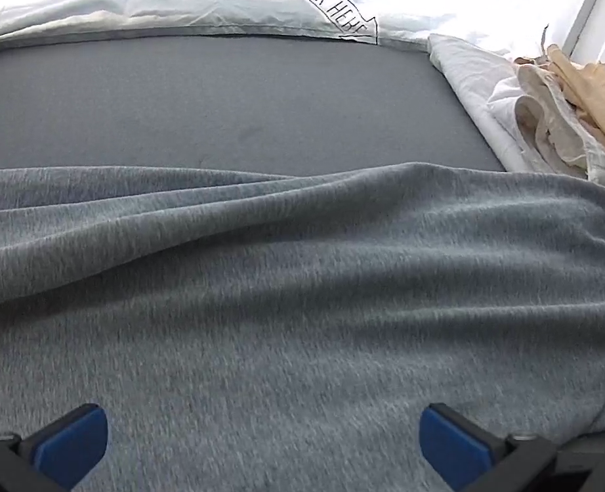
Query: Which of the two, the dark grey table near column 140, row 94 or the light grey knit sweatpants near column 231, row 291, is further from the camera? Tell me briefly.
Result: The dark grey table is more distant.
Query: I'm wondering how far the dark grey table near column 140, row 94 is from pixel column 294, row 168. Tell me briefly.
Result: roughly 0.155 meters
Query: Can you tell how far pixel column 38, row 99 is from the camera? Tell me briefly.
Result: Somewhere near 0.362 meters.
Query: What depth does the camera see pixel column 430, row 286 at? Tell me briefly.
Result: About 0.277 meters.
